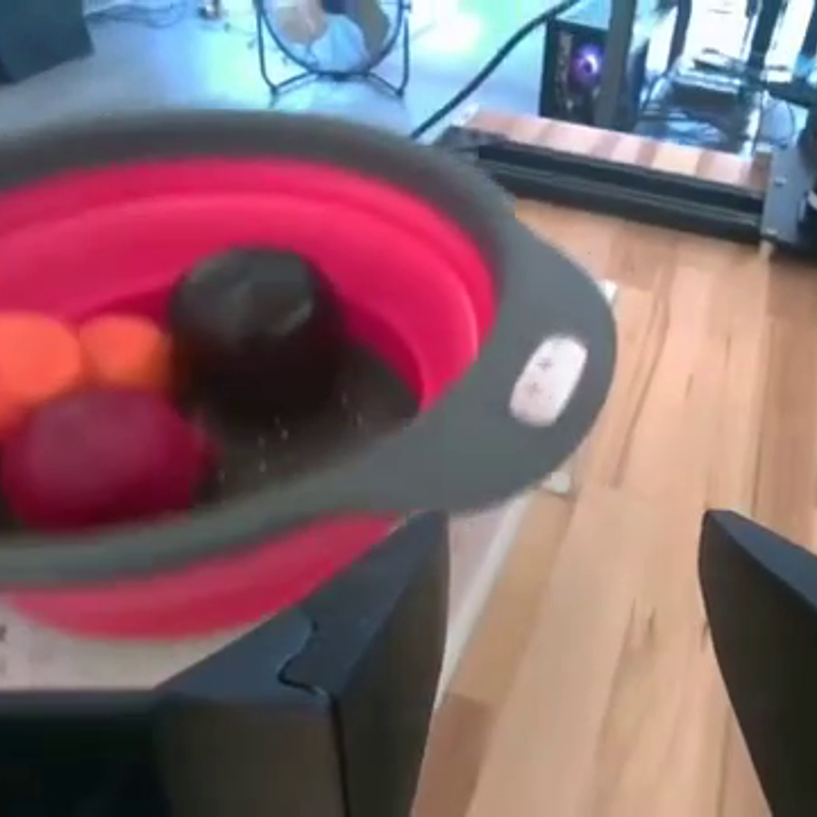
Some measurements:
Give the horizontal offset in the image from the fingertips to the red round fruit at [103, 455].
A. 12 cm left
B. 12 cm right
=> A
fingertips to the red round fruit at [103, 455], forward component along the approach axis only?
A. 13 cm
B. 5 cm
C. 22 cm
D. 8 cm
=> D
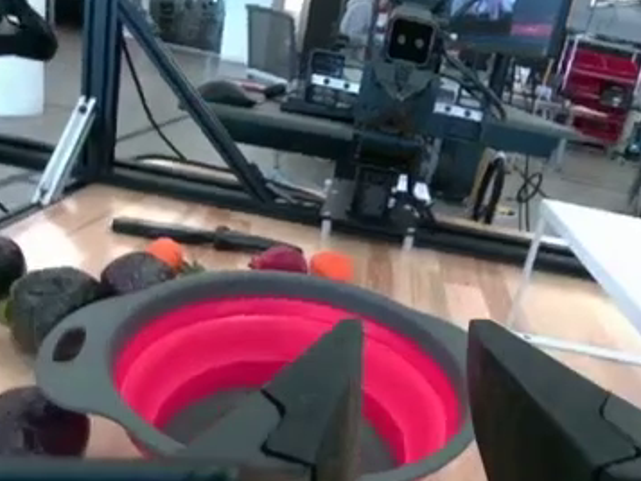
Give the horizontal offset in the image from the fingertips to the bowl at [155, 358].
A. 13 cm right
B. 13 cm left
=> B
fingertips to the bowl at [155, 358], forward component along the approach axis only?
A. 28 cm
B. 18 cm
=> B
